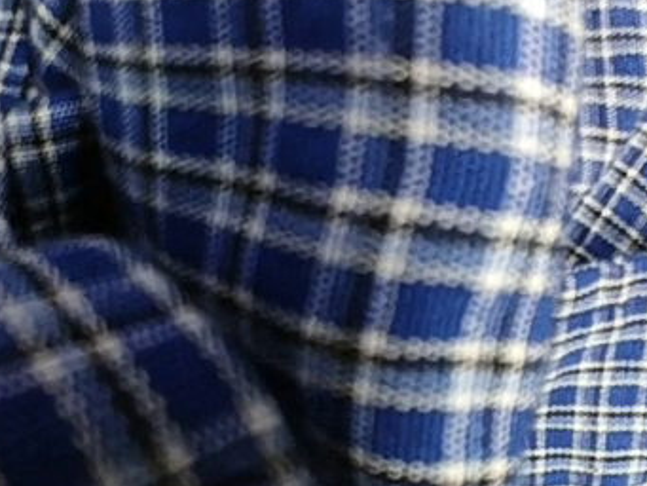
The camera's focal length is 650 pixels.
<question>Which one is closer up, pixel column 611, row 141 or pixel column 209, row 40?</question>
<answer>pixel column 209, row 40</answer>
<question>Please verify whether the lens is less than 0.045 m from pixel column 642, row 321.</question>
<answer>no</answer>
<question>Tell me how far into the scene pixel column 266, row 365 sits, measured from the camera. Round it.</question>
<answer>0.04 m</answer>
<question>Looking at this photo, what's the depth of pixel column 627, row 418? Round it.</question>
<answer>0.09 m</answer>
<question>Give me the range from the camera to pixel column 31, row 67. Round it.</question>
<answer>0.06 m</answer>
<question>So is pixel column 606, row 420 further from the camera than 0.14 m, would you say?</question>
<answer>no</answer>
